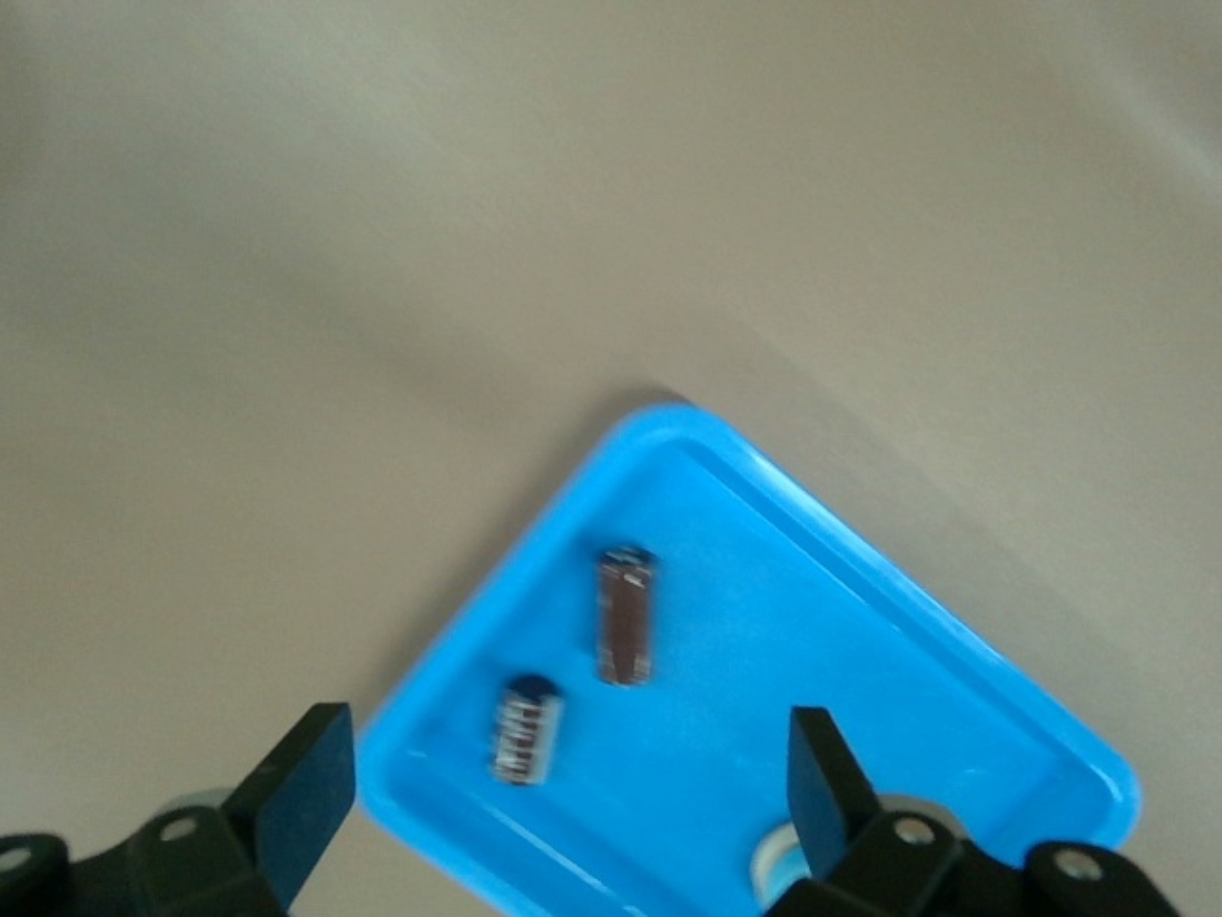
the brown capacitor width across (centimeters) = 2.6
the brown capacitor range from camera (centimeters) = 34.5
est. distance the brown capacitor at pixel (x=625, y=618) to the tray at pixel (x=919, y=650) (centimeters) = 15.7
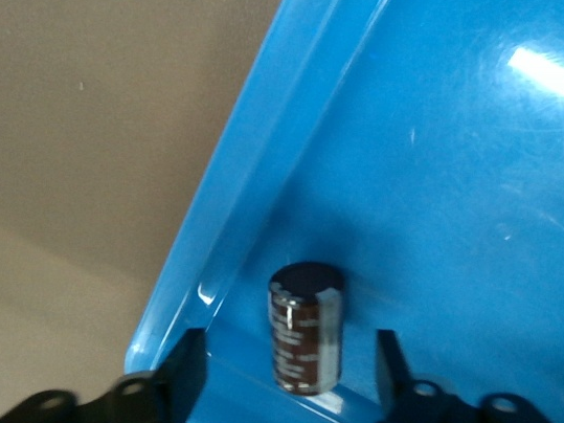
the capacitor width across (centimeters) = 2.6
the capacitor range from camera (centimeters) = 14.3
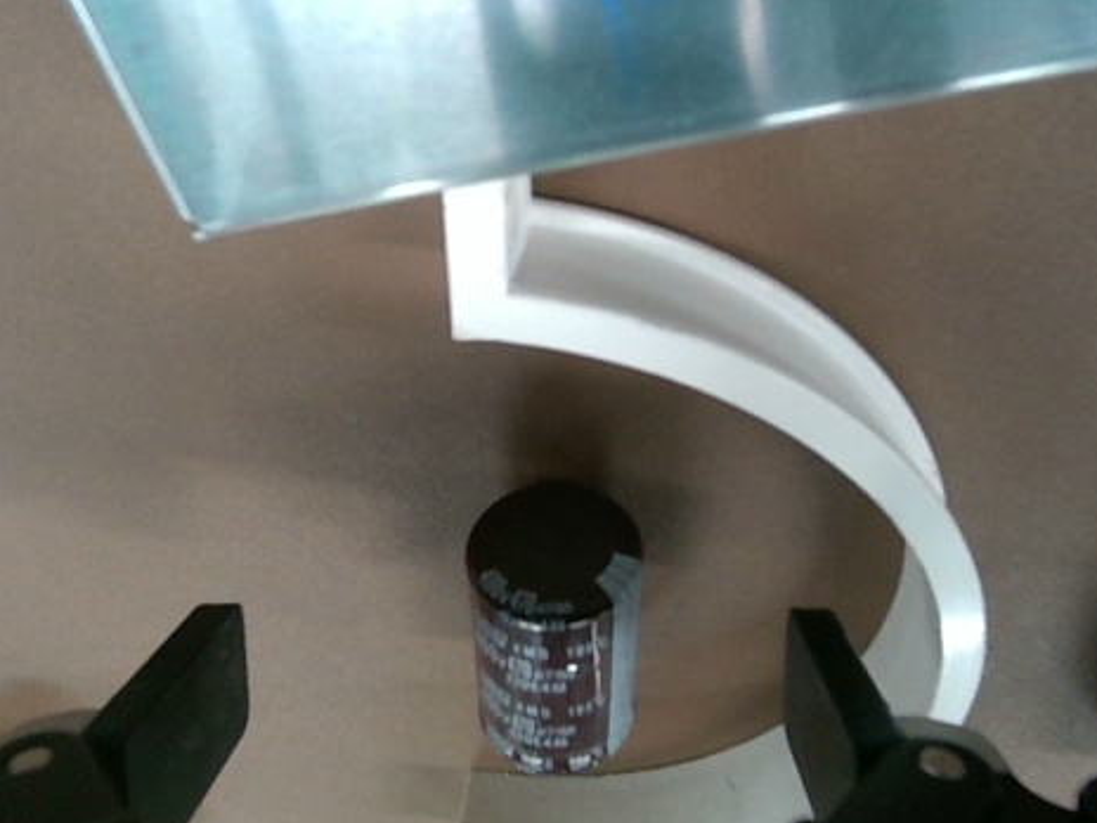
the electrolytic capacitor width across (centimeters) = 2.7
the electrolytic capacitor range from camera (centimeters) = 14.5
